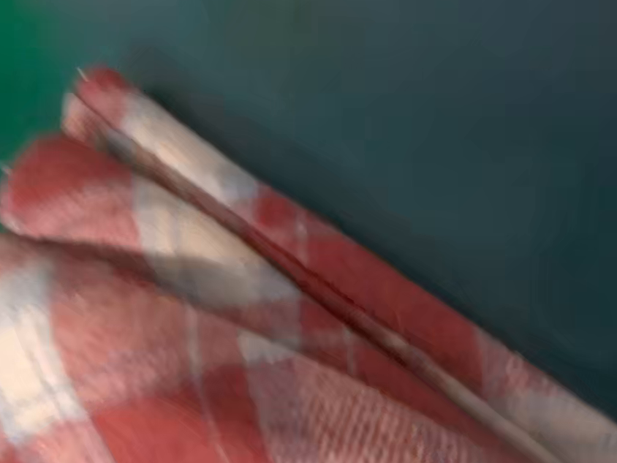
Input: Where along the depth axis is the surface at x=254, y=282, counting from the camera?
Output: ~12.8 centimeters
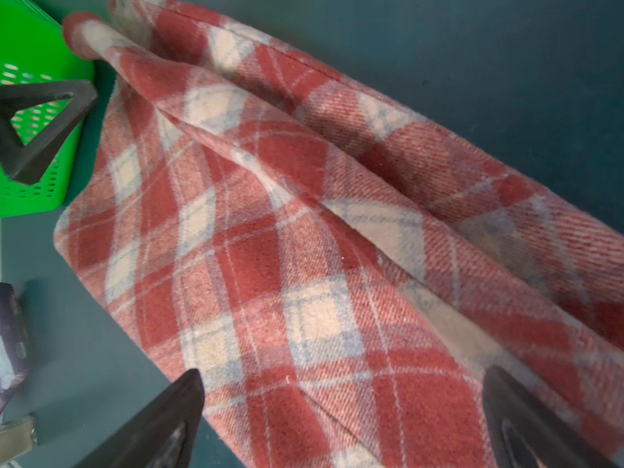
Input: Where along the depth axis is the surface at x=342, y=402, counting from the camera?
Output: ~15.0 centimeters
